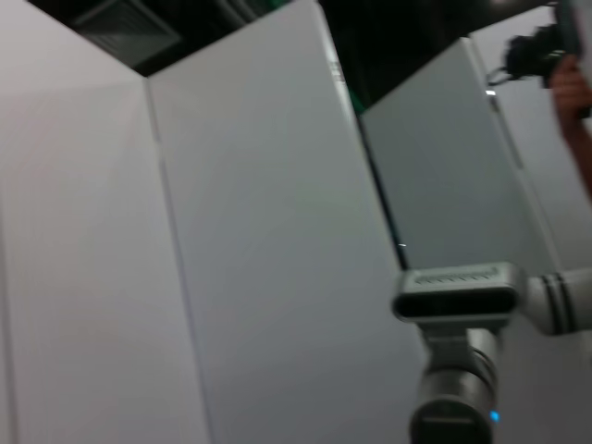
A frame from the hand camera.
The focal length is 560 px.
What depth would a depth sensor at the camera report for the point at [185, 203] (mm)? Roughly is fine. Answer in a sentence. The camera sees the point at [185, 203] at a depth of 1055 mm.
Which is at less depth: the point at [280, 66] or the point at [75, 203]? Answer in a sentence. When the point at [280, 66] and the point at [75, 203] are compared by distance to the camera, the closer is the point at [75, 203].
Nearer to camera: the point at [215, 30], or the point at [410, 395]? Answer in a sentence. In the depth comparison of the point at [215, 30] and the point at [410, 395], the closer one is the point at [410, 395].
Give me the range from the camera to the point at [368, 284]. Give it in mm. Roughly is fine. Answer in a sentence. Measured from the camera, the point at [368, 284] is 903 mm away.
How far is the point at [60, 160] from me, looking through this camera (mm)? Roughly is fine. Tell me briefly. The depth at the point at [60, 160] is 871 mm.
